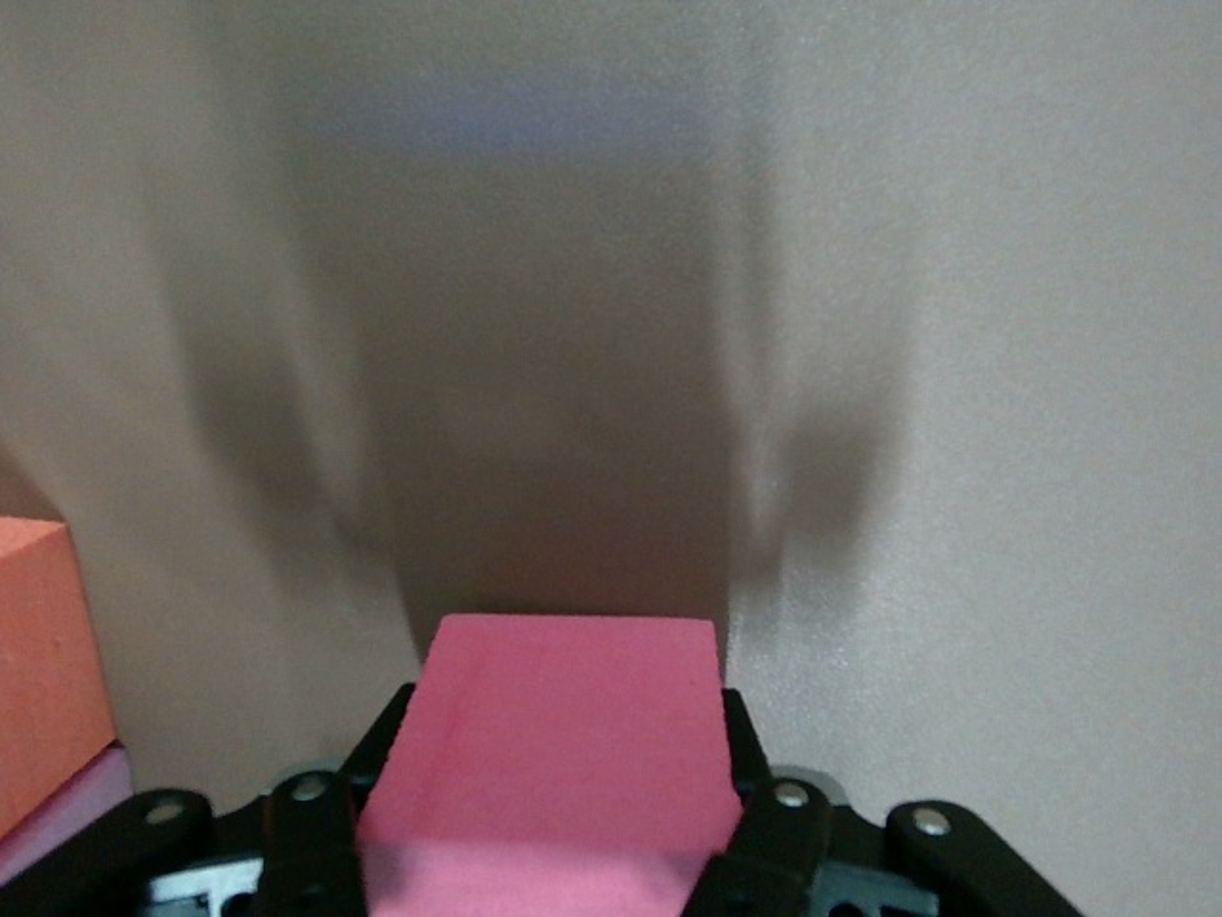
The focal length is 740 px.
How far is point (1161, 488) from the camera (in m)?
0.14
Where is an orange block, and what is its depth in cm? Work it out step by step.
Pixel: (58, 725)
Endpoints: (57, 522), (57, 788)
Apparent size = 788 − 522 = 266 px
True size ≈ 6.4 cm
Depth = focal length × true size / apparent size = 740 × 6.4 / 266 = 17.8 cm
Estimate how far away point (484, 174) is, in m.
0.13
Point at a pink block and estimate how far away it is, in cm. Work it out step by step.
Pixel: (554, 782)
Endpoints: (386, 766), (728, 766)
Apparent size = 728 − 386 = 342 px
True size ≈ 5.5 cm
Depth = focal length × true size / apparent size = 740 × 5.5 / 342 = 11.9 cm
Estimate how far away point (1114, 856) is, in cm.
16.7
